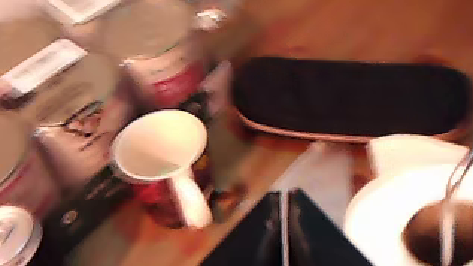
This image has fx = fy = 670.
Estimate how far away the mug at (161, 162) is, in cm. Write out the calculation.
True span ~ 10.6 cm
Edge pixels: (155, 110), (169, 226)
Span in pixels = sqrt((169 - 155)**2 + (226 - 110)**2) = 117 px
Distance from the camera = focal length * true span / span in pixels = 670 * 10.6 / 117 = 60.7 cm
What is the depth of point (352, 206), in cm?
34.8
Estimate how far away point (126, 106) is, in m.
0.631
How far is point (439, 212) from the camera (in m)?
0.334
